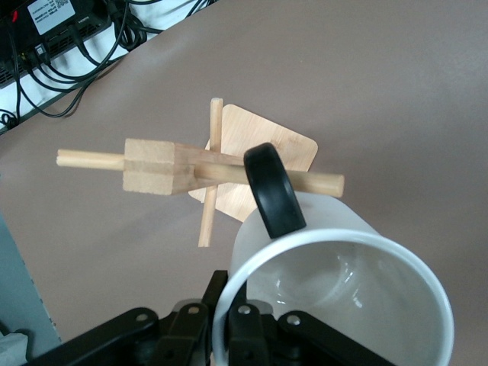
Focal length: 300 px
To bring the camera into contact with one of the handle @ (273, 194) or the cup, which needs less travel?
the handle
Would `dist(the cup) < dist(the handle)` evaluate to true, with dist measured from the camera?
no
